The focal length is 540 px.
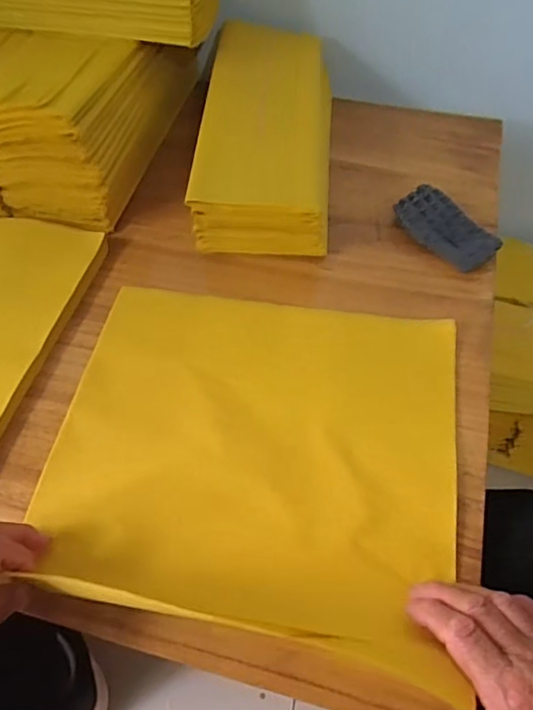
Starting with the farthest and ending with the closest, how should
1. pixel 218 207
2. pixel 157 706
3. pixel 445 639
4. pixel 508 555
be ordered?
pixel 157 706 → pixel 218 207 → pixel 508 555 → pixel 445 639

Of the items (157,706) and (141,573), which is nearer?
(141,573)

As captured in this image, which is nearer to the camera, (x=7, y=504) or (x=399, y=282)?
(x=7, y=504)

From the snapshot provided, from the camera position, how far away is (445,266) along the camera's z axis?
0.536 meters

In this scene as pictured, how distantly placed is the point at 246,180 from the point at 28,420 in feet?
0.954

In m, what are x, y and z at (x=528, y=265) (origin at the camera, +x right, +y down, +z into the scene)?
(0.400, -0.137, 0.819)

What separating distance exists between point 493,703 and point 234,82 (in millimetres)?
592

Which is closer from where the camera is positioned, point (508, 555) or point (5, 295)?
point (508, 555)

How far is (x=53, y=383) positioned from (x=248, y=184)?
25.5 cm

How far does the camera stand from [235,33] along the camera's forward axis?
64.3 cm

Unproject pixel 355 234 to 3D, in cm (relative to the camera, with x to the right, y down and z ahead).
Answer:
(9.4, -12.7, 56.8)

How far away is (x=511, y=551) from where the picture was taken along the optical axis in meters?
0.392

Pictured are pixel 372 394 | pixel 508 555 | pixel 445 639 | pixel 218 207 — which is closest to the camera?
pixel 445 639

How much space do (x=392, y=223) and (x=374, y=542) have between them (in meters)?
0.339

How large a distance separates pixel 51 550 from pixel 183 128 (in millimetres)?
528

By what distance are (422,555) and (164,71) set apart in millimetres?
584

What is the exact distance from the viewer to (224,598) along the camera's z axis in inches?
14.55

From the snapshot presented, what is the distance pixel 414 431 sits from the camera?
1.410 ft

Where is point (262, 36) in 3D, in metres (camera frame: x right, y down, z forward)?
(-0.005, -0.383, 0.646)

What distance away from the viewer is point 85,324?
512 mm

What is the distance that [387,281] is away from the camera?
0.533 m

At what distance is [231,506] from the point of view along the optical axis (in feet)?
1.351

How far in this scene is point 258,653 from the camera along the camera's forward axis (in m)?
0.352
